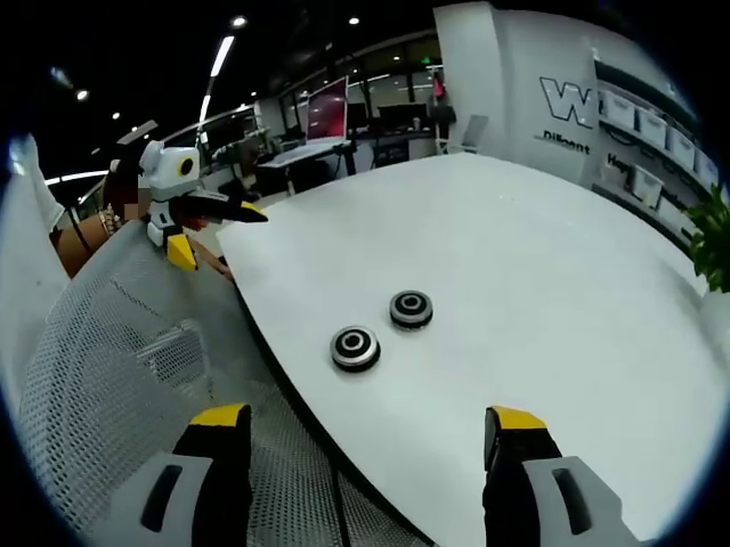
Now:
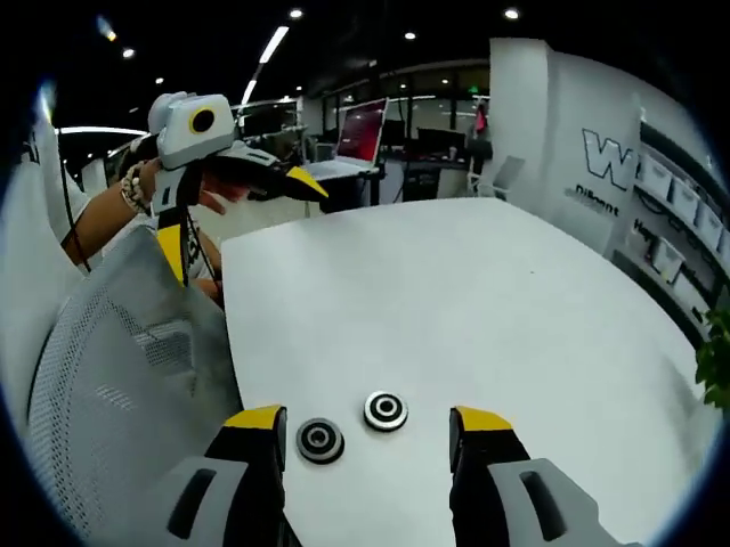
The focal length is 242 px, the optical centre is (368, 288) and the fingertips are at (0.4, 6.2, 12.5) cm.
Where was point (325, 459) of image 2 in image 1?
[361, 365]
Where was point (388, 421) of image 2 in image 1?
[415, 314]
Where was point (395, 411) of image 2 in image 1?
[420, 305]
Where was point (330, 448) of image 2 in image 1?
[365, 351]
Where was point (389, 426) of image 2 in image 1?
[417, 320]
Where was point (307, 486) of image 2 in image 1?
[344, 403]
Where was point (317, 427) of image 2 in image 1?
[351, 333]
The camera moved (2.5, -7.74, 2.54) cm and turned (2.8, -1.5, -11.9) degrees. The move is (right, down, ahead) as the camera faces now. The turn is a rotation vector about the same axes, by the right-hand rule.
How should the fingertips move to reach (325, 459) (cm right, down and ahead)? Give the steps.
Same point in image 1: (361, 365)
Lens distortion: too large to triangulate
Estimated depth: about 17.0 cm
Right of the camera: about -3.7 cm
Down from the camera: about 15.0 cm
Offset = (right, down, depth) - fingertips = (-3.7, 15.0, 17.0) - (0.4, 6.2, 12.5) = (-4.1, 8.8, 4.5) cm
Is that point where the fingertips would close? no
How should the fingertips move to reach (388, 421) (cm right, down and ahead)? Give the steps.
Same point in image 1: (415, 314)
Lens distortion: too large to triangulate
Estimated depth: about 19.9 cm
Right of the camera: about 1.8 cm
Down from the camera: about 12.3 cm
Offset = (right, down, depth) - fingertips = (1.8, 12.3, 19.9) - (0.4, 6.2, 12.5) = (1.4, 6.1, 7.4) cm
Is that point where the fingertips would close? no
